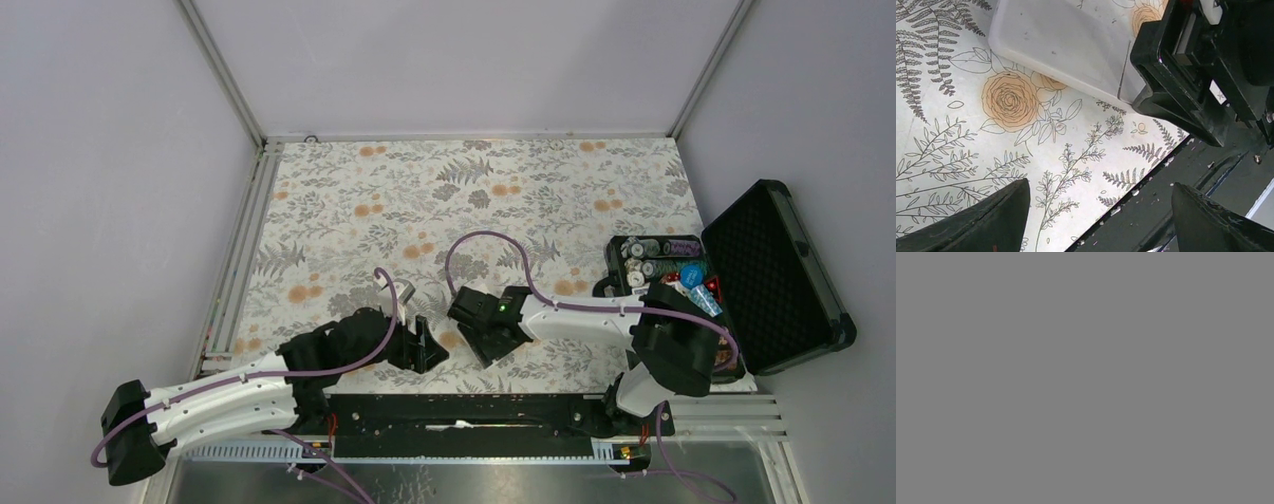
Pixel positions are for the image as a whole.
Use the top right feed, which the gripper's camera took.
distance, fingertips to the remote control located at (1065, 43) = 123 mm
